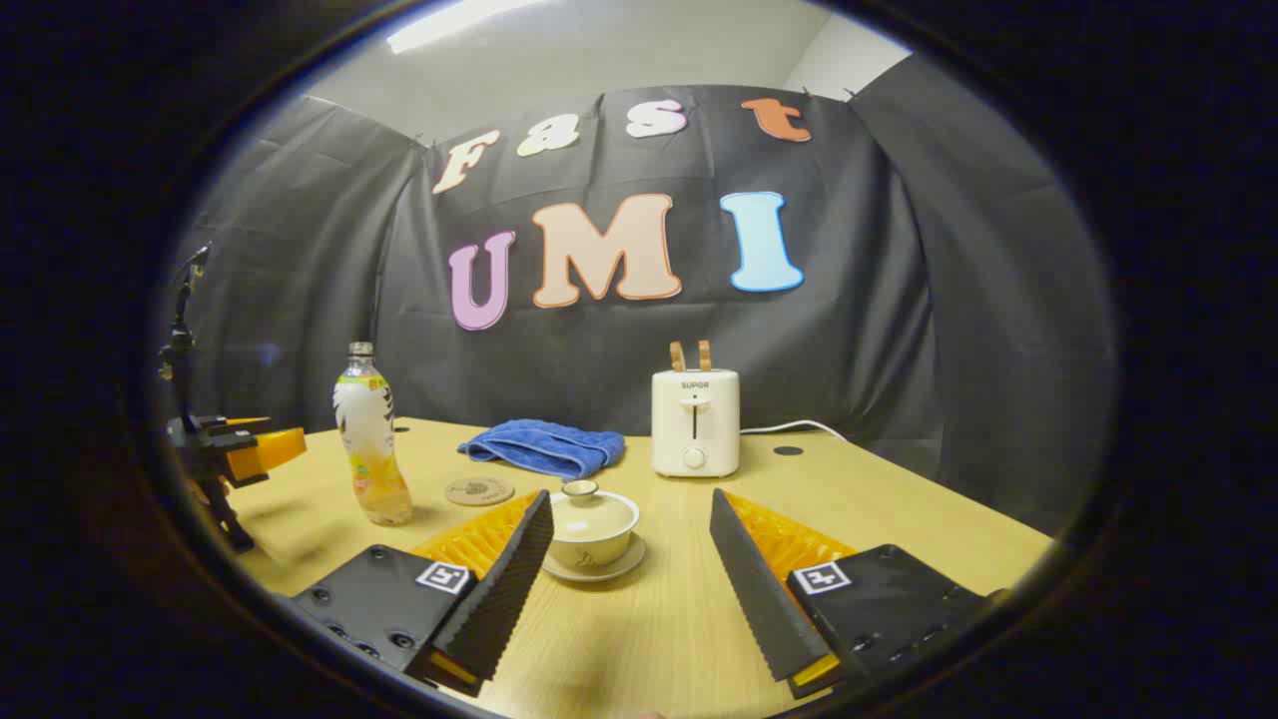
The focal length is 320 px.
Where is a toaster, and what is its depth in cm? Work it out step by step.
Location: (695, 421)
Endpoints: (652, 422), (739, 422)
Size in the image = 739 − 652 = 87 px
True size ≈ 13.0 cm
Depth = focal length × true size ÷ size in the image = 320 × 13.0 ÷ 87 = 47.8 cm
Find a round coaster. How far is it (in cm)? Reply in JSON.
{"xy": [479, 490], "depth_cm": 36.8}
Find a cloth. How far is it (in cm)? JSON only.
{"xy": [544, 447], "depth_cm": 50.0}
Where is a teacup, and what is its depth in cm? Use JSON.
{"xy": [593, 529], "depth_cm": 20.4}
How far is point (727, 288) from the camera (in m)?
0.76
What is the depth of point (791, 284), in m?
0.71
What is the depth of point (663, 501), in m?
0.38
